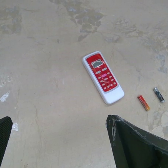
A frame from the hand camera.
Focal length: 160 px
- You're trying to reach the reddish-orange battery near (143, 102). Move left or right?
A: right B: left
- A
- Is the dark battery near (158, 94) found on the right side of the jaws from the camera's view?
A: Yes B: No
- A
- I need the approach-axis distance from the fingertips to the reddish-orange battery near (143, 102).
A: 169 mm B: 91 mm C: 49 mm D: 26 mm
- A
- Compute the distance along the gripper's forward axis from the finger tips to the dark battery near (158, 94).
A: 193 mm B: 92 mm C: 407 mm
- A
